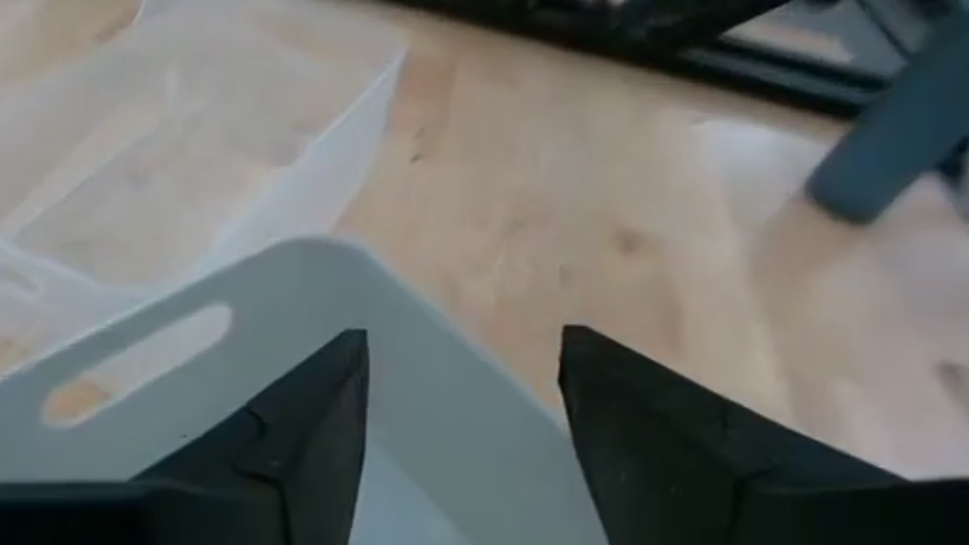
How far apart are the jaw tips and the grey bin at (476, 506)? Roughly is fine.

Measured at the fingertips, my distance to the grey bin at (476, 506) is 0.11 meters.

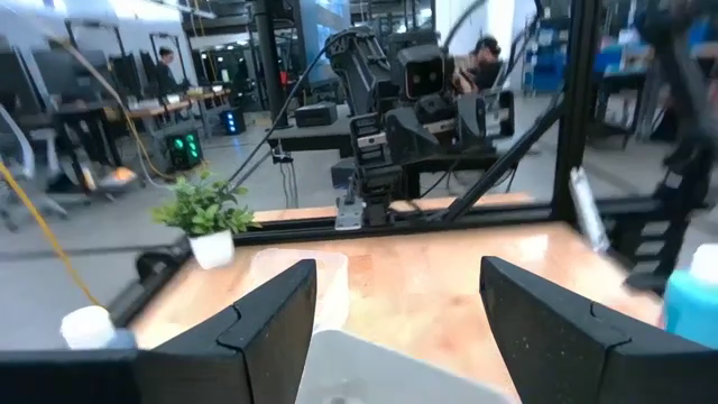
How far apart are the jaw tips and the bottle at (691, 290)? Roughly is fine.

Measured at the fingertips, my distance to the bottle at (691, 290) is 0.31 meters.

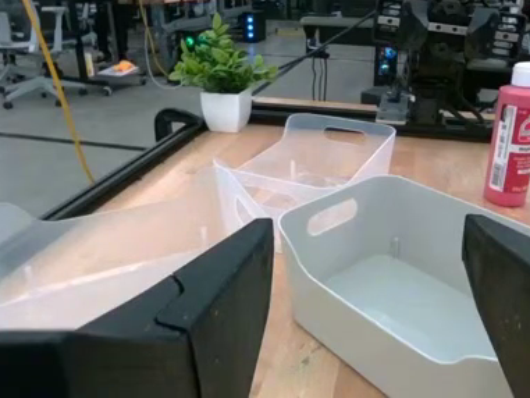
How far apart are the jaw tips and the bottle at (522, 96)? Roughly is fine.

Measured at the fingertips, my distance to the bottle at (522, 96) is 0.43 meters.

